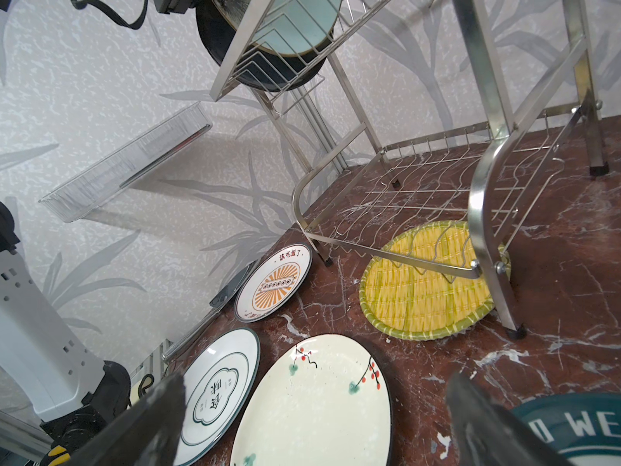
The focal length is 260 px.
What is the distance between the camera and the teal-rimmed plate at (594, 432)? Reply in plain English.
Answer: The estimated depth of the teal-rimmed plate at (594, 432) from the camera is 16.3cm.
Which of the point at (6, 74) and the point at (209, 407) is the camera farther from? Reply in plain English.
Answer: In this photo, of the point at (6, 74) and the point at (209, 407), the more distant one is the point at (6, 74).
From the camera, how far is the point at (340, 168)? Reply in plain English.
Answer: Seen from the camera, the point at (340, 168) lies at a depth of 92.1cm.
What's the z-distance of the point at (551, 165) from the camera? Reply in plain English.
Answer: The point at (551, 165) lies at roughly 36.2cm from the camera.
